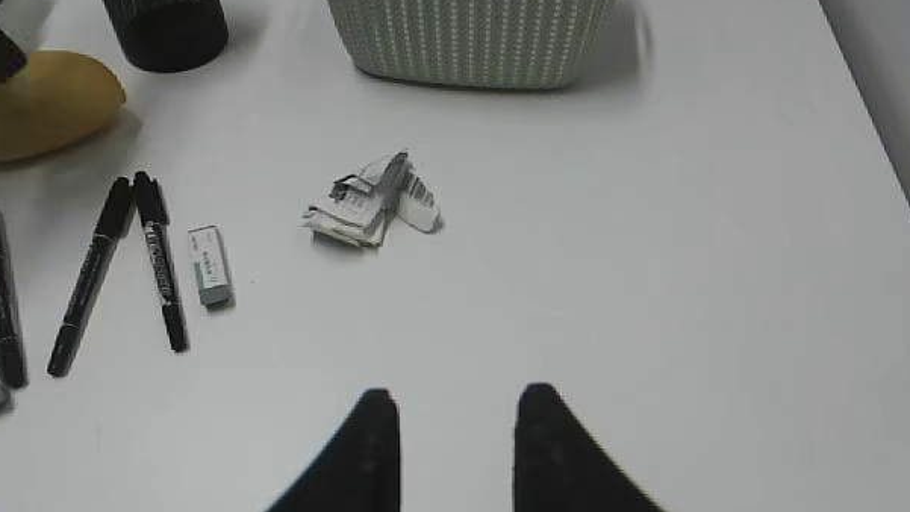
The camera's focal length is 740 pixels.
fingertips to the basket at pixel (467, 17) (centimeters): right 1.1, up 3.7, forward 39.1
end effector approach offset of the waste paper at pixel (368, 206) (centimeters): 30.8
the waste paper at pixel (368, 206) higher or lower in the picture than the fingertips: higher
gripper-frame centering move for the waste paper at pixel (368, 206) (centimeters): left 4.8, down 5.8
